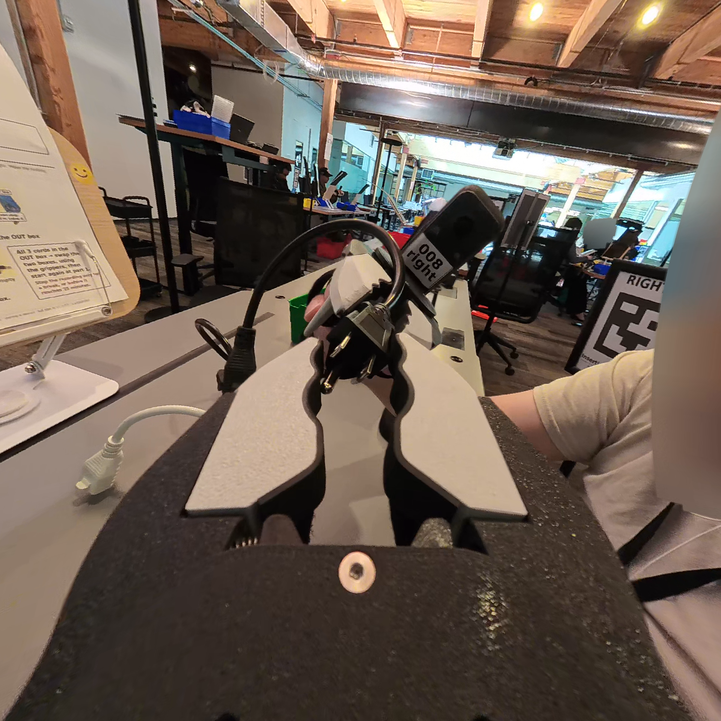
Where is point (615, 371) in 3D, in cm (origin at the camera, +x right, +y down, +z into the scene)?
(31.2, 1.4, 37.0)

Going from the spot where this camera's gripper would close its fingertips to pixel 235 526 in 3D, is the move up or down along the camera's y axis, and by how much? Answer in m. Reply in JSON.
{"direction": "down", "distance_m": 0.041}

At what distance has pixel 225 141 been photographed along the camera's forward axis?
2.05 meters

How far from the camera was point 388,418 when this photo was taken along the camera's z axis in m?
0.51

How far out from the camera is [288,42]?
4390mm

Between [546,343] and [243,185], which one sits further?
[546,343]

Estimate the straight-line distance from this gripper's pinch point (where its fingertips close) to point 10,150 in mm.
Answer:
479

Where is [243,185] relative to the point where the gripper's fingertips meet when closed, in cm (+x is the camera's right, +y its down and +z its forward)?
(-61.3, -90.6, 143.8)

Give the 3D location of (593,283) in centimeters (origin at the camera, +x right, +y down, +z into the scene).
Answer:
(341.6, -112.4, 442.7)

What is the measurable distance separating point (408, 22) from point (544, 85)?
7.220ft

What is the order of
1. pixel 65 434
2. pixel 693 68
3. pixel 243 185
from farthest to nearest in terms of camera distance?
pixel 693 68, pixel 243 185, pixel 65 434

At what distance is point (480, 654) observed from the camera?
4.1 centimetres

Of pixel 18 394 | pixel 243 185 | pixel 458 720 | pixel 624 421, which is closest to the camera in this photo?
pixel 458 720

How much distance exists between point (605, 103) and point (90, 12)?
6.64 m

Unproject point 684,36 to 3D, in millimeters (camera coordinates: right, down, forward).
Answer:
(3778, -3774, 3524)

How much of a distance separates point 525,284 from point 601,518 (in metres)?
2.13

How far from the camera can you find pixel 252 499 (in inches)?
2.50

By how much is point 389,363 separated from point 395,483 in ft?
0.21

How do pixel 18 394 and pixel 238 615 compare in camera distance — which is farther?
pixel 18 394

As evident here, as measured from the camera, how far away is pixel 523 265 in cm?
208.5

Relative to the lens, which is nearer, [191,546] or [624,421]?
[191,546]

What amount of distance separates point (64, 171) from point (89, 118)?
5.29m

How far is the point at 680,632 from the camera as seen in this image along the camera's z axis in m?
0.24

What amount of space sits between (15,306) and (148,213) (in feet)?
7.81

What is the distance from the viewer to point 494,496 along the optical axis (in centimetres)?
6.5

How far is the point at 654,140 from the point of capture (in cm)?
461.3

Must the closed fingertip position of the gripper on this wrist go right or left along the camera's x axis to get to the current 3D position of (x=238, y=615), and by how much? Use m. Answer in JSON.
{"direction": "left", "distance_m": 0.017}
